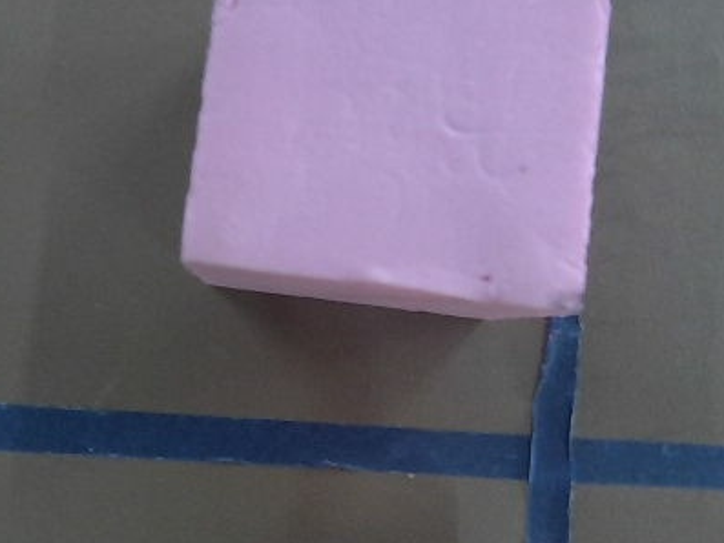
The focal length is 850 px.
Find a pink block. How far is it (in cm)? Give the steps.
Position in the image: (398, 121)
Edges: (204, 83), (597, 135)
Size in the image = √((597 − 204)² + (135 − 83)²) = 396 px
True size ≈ 6.1 cm
Distance from the camera = focal length × true size ÷ size in the image = 850 × 6.1 ÷ 396 = 13.1 cm
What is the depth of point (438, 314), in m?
0.187
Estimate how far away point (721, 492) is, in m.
0.188
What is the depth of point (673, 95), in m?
0.196
